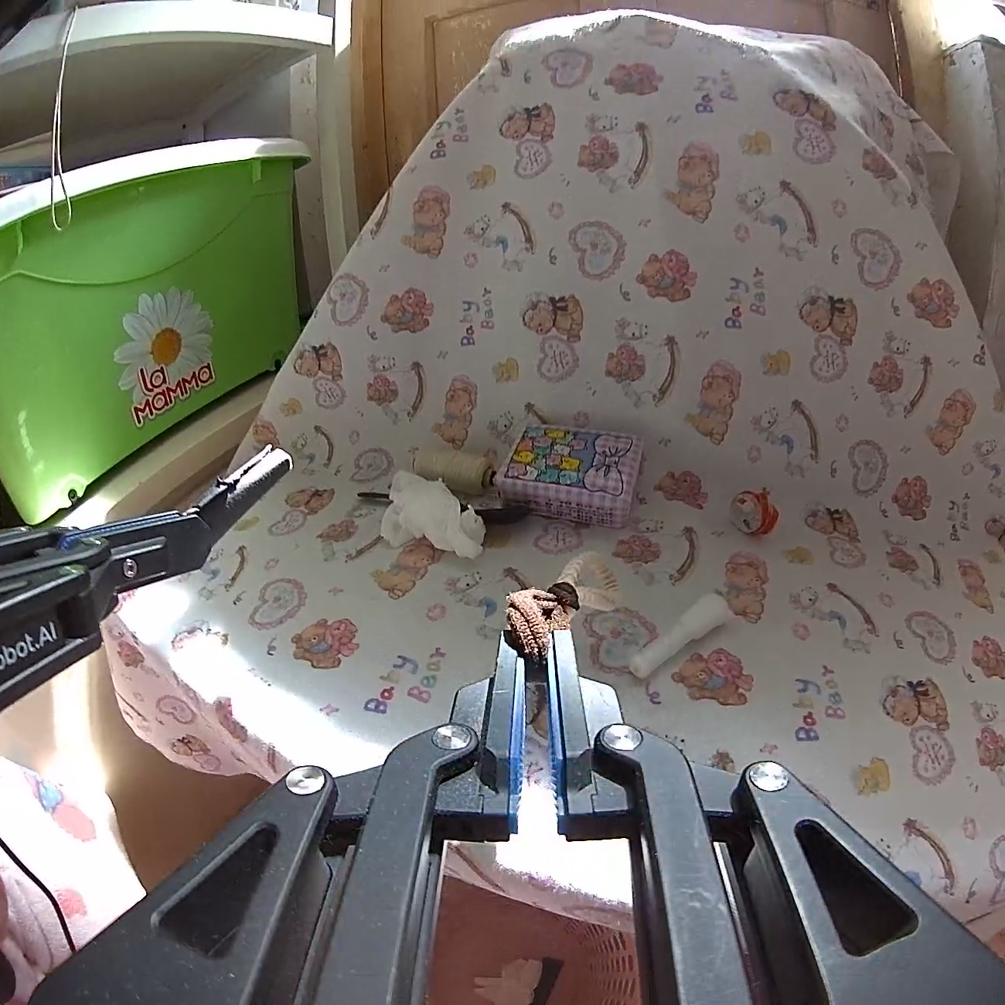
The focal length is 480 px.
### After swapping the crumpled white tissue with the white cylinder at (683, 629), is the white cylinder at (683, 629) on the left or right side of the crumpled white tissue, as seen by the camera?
left

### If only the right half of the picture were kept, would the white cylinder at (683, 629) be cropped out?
no

